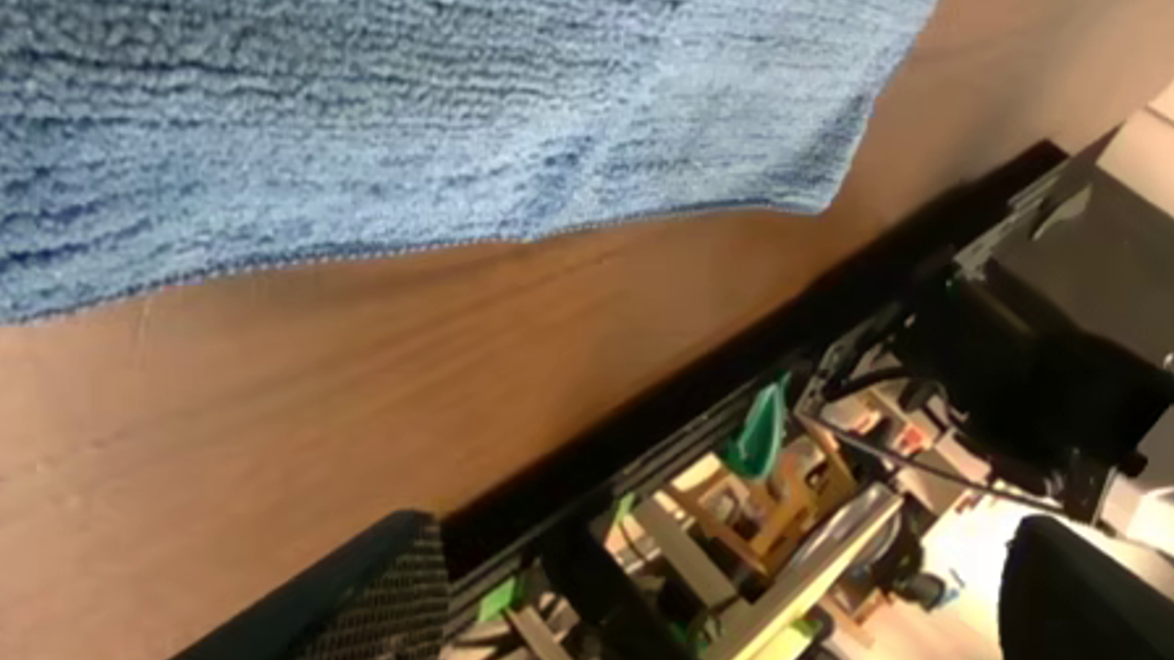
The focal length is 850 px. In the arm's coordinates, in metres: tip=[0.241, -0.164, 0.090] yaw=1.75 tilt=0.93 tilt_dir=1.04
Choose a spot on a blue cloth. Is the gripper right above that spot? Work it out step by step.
Blue cloth: pixel (297, 19)
Where the gripper would land: (259, 84)
Gap right in the picture ~ 0.010 m
Gap up in the picture ~ 0.006 m
Picture right, in the arm's axes = (cos(yaw), sin(yaw)) = (cos(1.75), sin(1.75)) = (-0.178, 0.984)
Picture up, in the arm's axes = (-sin(yaw), cos(yaw)) = (-0.984, -0.178)
Move = gap right * picture right + gap up * picture up = 0.010 * (-0.178, 0.984) + 0.006 * (-0.984, -0.178) = (-0.008, 0.009) m
Goal = tip + move = (0.241, -0.164) + (-0.008, 0.009) = (0.233, -0.155) m
Distance to move = sqrt((-0.008)**2 + 0.009**2) = 0.012 m
Lined up (within 0.02 m)? 0.012 < 0.02, so yes
